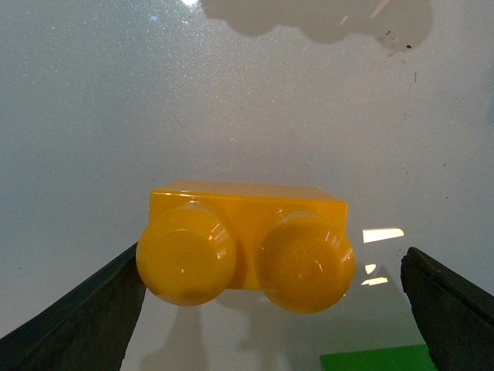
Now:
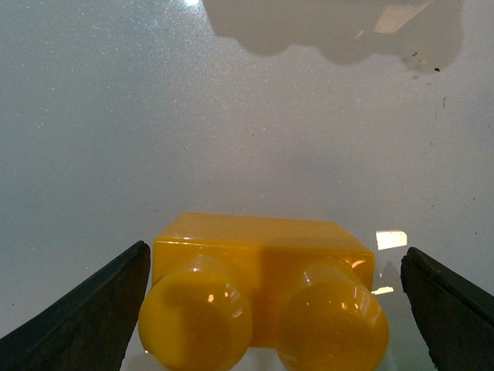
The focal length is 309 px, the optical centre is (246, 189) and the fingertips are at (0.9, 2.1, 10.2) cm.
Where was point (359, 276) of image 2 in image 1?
[334, 223]
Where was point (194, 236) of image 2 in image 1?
[187, 190]
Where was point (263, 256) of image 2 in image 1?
[247, 205]
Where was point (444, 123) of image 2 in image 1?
[417, 96]
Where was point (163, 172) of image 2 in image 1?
[159, 144]
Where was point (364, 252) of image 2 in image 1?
[338, 202]
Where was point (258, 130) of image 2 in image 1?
[247, 104]
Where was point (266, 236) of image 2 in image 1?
[251, 191]
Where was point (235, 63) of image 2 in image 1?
[225, 43]
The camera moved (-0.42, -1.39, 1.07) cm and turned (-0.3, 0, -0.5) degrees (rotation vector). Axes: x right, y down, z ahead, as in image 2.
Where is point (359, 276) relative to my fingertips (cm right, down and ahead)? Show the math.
Same point in image 1: (334, 223)
Lens distortion: small
Corrected for the turn = (334, 223) rotated by (0.3, 0, 0.5) degrees = (334, 222)
Parallax in y = 222 - 276 = -54 px
Pixels from centre = 222 - 189 = 33 px
Depth = (focal length * move down - pixels from centre * move ahead) / parallax = (309 * (-1.39) - 33 * 1.07) / (-54) = (-429.51 - 35.31) / (-54) = -464.82 / (-54) = 8.6 cm
Right of the camera = (x - centre x) * depth / focal length = (359 - 246) * 8.6 / 309 = 3.1 cm
Down from the camera = (y - centre y) * depth / focal length = (276 - 189) * 8.6 / 309 = 2.4 cm
Offset = (right, down, depth) - fingertips = (3.1, 2.4, 8.6) - (0.9, 2.1, 10.2) = (2.2, 0.3, -1.6) cm
If I closed now, would that point be between the fingertips? maybe
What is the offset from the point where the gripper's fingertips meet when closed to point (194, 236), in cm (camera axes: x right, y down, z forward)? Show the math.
Same point in image 1: (187, 190)
Lens distortion: small
Corrected for the turn = (187, 190) rotated by (0.3, 0, 0.5) degrees = (187, 188)
Parallax in y = 188 - 236 = -48 px
Pixels from centre = 188 - 189 = -1 px
Depth = (focal length * move down - pixels from centre * move ahead) / parallax = (309 * (-1.39) - (-1) * 1.07) / (-48) = (-429.51 - (-1.07)) / (-48) = -428.44 / (-48) = 8.9 cm
Right of the camera = (x - centre x) * depth / focal length = (194 - 246) * 8.9 / 309 = -1.5 cm
Down from the camera = (y - centre y) * depth / focal length = (236 - 189) * 8.9 / 309 = 1.4 cm
Offset = (right, down, depth) - fingertips = (-1.5, 1.4, 8.9) - (0.9, 2.1, 10.2) = (-2.4, -0.7, -1.3) cm
If I closed now, would that point be between the fingertips? maybe
